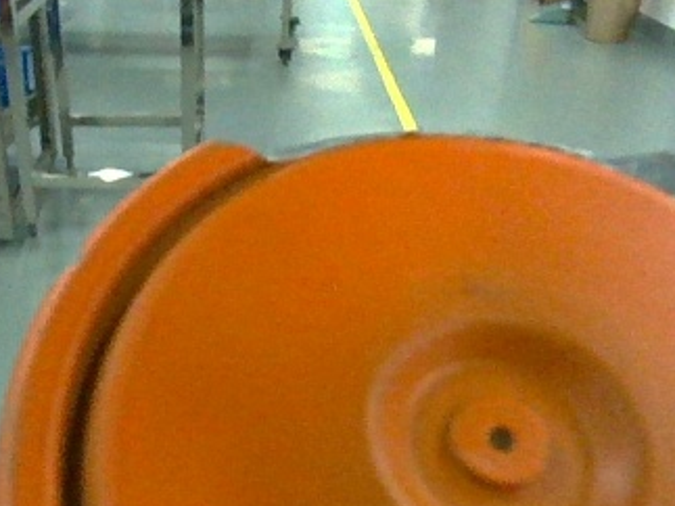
How much distance separates the camera from the orange cap at pixel [458, 488]?
Answer: Around 3 in
Say the depth of point [502, 396].
Answer: Around 3 in
what's the real distance point [536, 369] to point [272, 356]
Answer: Around 1 in
Compute the depth of point [354, 243] in camera coordinates.
Answer: Around 3 in
Camera distance of point [268, 373]?
Answer: Around 3 in
Tell me the distance between the camera and point [563, 417].
Answer: Around 3 in
Point [272, 356] closer than 6.8 in to the lens?
Answer: Yes
Point [536, 369] — depth?
Answer: Around 3 in
